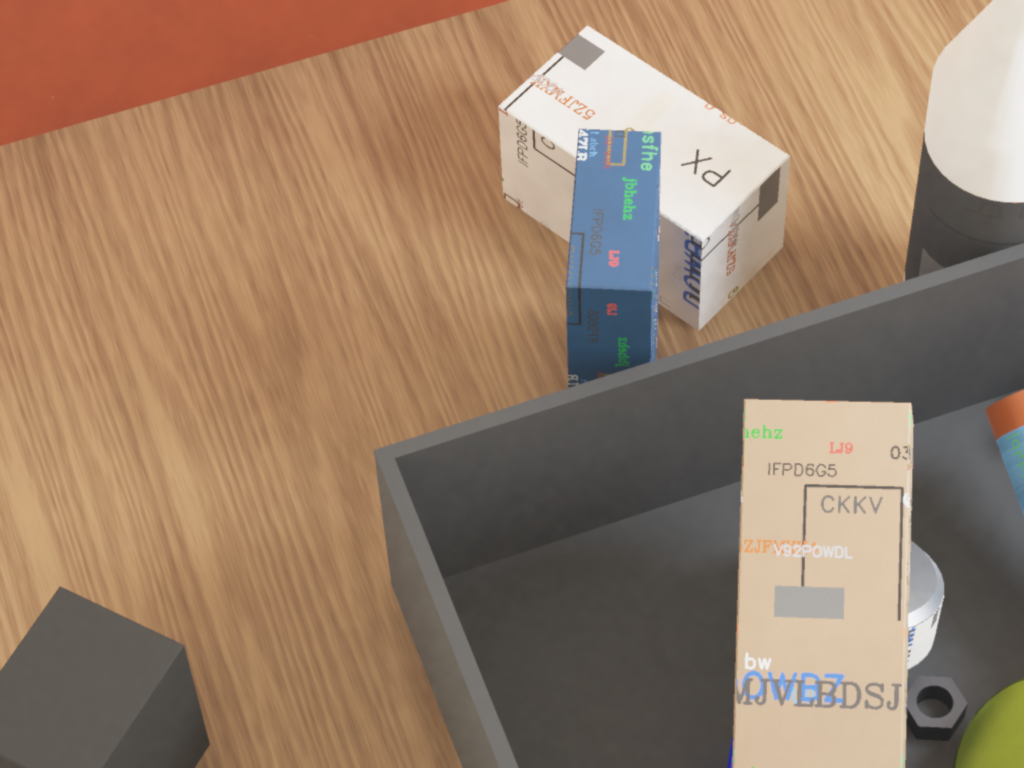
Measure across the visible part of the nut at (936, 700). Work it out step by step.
Actual size ≈ 2.8 cm
Opposite edges: (935, 739), (938, 677)
Apparent size = √((938 - 935)² + (739 - 677)²) = 62 px
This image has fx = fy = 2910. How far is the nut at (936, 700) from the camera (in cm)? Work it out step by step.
Depth = focal length · actual size / apparent size = 2910 · 2.8 / 62 = 131.4 cm
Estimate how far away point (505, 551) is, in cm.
138.2
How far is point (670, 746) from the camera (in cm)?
133.0
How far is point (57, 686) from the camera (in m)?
1.250
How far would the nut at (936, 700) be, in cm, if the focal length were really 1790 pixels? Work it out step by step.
Depth = focal length · actual size / apparent size = 1790 · 2.8 / 62 = 80.8 cm
